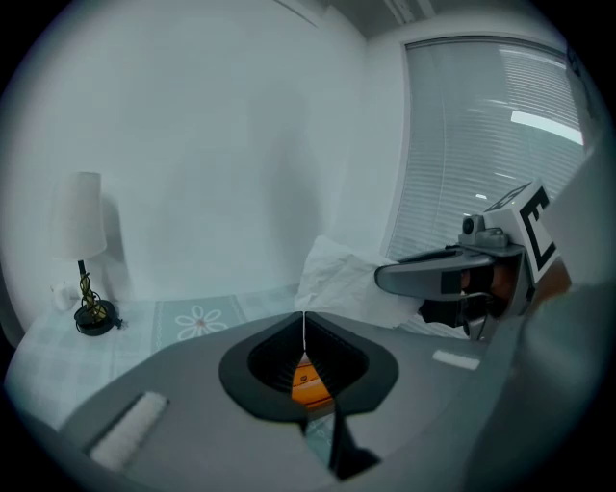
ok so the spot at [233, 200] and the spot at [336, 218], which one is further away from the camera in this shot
the spot at [336, 218]
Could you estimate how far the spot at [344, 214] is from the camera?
702 millimetres
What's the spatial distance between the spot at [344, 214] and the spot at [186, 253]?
671 millimetres
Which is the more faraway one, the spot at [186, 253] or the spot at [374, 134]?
the spot at [374, 134]
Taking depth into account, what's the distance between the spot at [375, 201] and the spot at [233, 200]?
564 millimetres
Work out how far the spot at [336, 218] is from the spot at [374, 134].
471 millimetres
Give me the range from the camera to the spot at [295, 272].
691 millimetres
